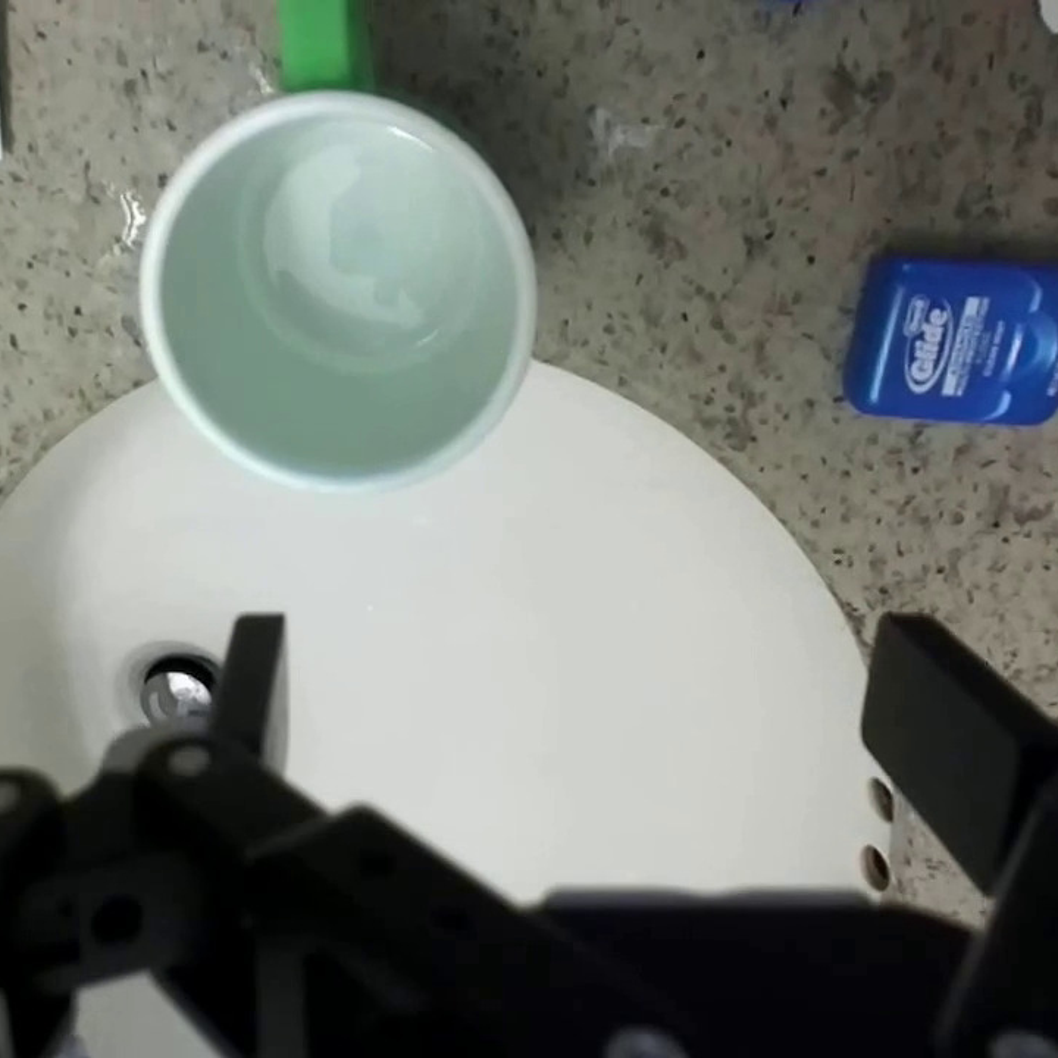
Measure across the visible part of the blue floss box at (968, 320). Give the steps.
Actual span ~ 4.0 cm
Endpoints: (963, 422), (972, 261)
Span in the image = sqrt((972 - 963)**2 + (422 - 261)**2) = 161 px
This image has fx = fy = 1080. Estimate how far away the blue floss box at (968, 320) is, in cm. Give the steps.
Depth = focal length * actual span / span in the image = 1080 * 4.0 / 161 = 26.8 cm
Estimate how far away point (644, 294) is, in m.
0.285
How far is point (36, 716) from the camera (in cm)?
37.4
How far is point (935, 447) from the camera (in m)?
0.295
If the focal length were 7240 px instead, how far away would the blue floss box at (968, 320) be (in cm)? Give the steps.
Depth = focal length * actual span / span in the image = 7240 * 4.0 / 161 = 179.9 cm
